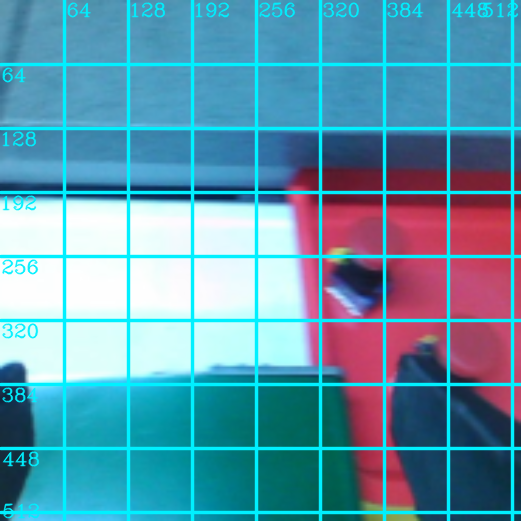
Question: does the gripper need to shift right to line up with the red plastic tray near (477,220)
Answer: yes

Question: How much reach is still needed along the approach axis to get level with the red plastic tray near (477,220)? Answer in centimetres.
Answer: Approximately 33.8 centimeters.

